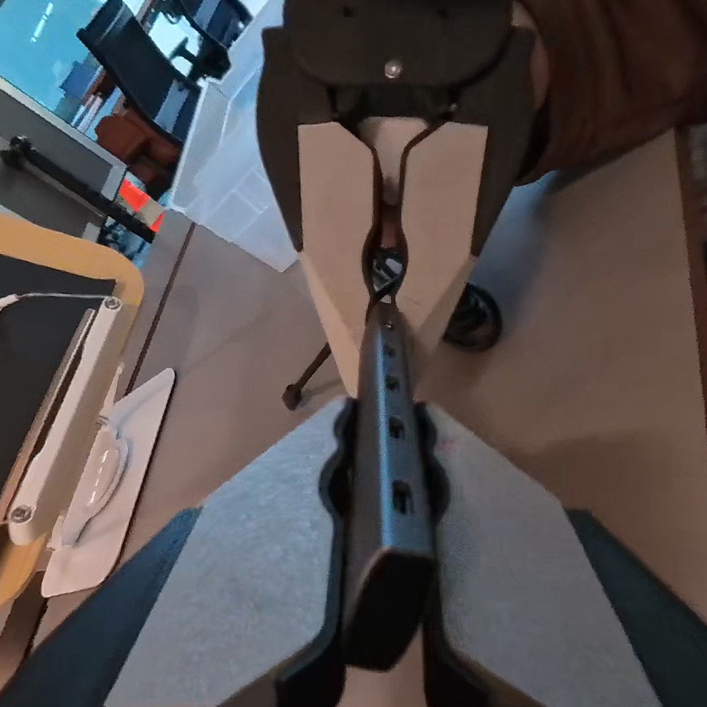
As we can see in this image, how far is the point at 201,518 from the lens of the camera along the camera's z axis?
90mm

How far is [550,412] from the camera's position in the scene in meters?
0.225

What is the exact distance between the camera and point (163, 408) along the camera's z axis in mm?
541

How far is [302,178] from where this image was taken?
0.640 feet

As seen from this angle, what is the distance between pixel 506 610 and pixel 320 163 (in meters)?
0.160

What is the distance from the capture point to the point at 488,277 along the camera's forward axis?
301 millimetres

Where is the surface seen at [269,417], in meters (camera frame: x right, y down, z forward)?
(-0.060, 0.049, 0.395)

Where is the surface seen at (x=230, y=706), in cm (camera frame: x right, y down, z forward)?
(-1.5, 4.2, 5.9)

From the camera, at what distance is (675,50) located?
0.810 ft

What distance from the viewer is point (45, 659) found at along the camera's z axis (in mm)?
66

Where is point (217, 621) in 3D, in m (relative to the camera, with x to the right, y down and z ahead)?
(-0.019, 0.037, 0.070)

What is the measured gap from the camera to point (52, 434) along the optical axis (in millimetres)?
410

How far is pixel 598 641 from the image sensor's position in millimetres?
64
